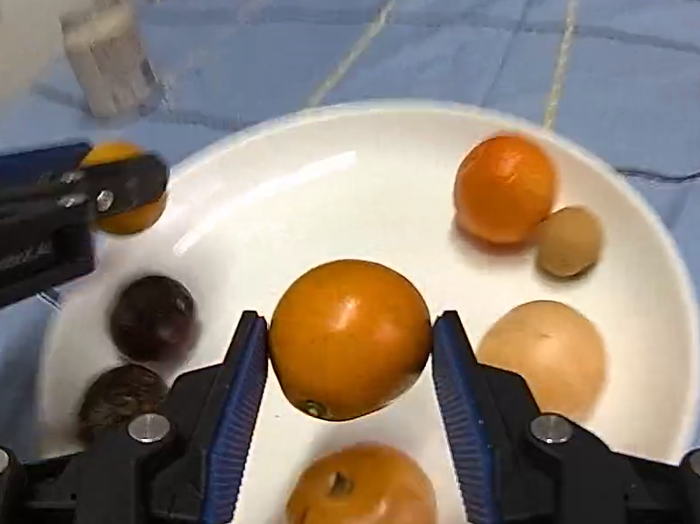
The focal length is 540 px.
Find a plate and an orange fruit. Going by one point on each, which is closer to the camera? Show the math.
Plate: at (299, 191), depth ≈ 28.2 cm
Orange fruit: at (504, 188), depth ≈ 21.4 cm
Comparison: 21.4 < 28.2
Closer to the camera: orange fruit
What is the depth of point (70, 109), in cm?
44.2
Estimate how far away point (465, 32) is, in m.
0.409
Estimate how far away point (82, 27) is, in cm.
36.5
